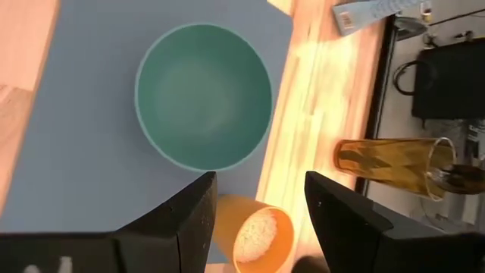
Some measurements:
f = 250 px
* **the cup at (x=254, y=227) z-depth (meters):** 0.275
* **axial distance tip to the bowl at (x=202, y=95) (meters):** 0.219
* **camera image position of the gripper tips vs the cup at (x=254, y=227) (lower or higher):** higher
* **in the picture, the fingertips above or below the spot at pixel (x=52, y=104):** below
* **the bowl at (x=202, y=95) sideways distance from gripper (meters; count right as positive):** -0.060
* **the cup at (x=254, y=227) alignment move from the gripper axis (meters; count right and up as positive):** 0.004, -0.134
